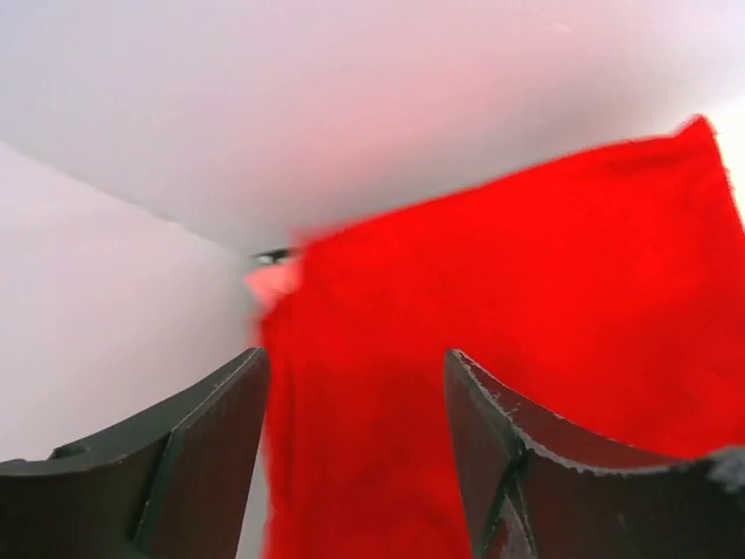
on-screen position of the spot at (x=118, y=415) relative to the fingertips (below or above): below
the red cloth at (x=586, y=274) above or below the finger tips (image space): above
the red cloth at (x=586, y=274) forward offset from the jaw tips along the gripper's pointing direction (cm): 7.2
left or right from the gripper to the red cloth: right
